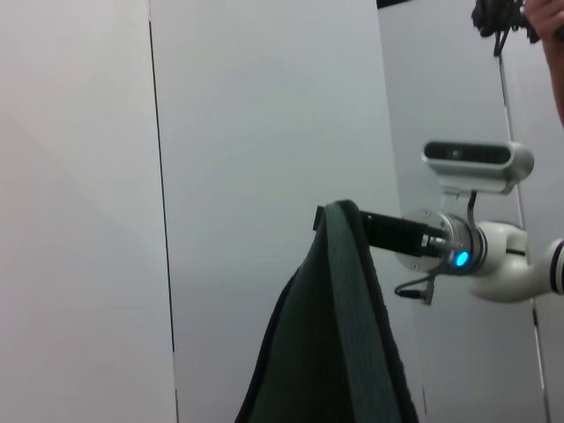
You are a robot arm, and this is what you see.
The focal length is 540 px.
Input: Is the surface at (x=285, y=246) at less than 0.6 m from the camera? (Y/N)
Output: N
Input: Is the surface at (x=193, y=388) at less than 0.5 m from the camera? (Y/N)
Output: N
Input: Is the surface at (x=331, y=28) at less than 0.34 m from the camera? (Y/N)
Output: N
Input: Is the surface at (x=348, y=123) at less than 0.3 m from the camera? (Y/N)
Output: N
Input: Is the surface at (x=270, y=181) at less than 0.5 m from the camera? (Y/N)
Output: N
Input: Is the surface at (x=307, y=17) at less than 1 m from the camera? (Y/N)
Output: Y
